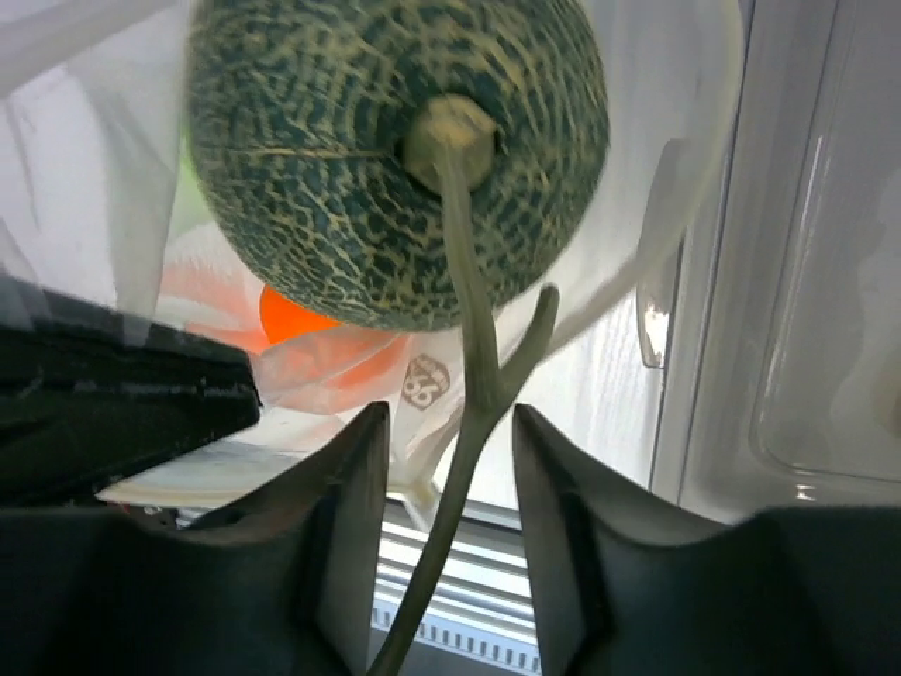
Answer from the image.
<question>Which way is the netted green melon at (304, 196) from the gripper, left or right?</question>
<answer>It's left for the netted green melon at (304, 196).</answer>
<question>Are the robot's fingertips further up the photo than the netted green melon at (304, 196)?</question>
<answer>No.</answer>
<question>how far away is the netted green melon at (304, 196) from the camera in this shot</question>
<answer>Estimated at 0.13 metres.</answer>
